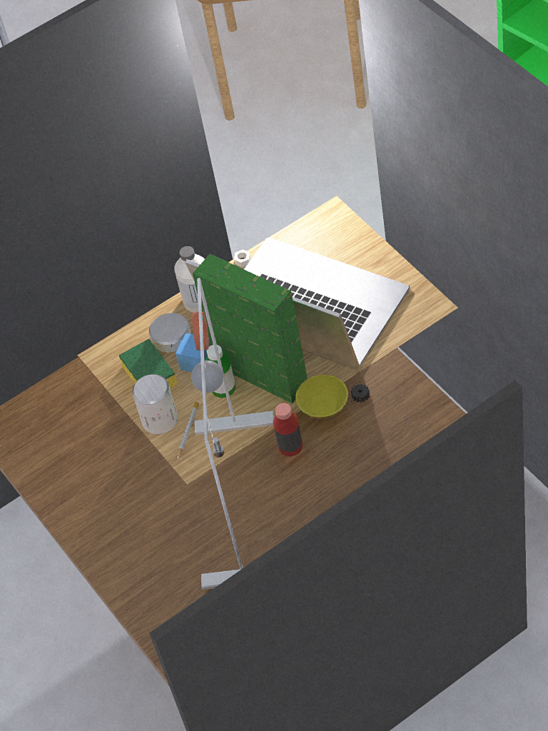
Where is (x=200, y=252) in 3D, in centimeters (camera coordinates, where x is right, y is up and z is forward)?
(-17.4, 26.7, 400.8)

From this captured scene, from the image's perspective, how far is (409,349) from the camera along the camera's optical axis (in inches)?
167.06

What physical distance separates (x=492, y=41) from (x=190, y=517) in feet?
7.29

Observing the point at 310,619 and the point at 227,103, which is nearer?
the point at 310,619

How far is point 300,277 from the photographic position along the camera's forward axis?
3596 mm

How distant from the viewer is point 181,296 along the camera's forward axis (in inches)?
140.96

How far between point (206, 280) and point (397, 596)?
2.339 ft

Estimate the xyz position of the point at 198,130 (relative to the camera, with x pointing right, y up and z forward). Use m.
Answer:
(-0.166, 0.518, 3.748)

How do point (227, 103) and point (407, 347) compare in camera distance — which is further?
point (227, 103)

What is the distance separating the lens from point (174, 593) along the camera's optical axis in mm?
3176

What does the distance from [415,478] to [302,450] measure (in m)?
0.36

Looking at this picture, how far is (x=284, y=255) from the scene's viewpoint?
11.938ft

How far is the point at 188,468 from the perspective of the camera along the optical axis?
334.6cm

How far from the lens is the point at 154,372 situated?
3453 mm

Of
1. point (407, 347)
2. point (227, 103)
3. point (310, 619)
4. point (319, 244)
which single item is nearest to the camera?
point (310, 619)

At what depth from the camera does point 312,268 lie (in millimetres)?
3608

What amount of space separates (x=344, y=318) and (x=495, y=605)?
688 millimetres
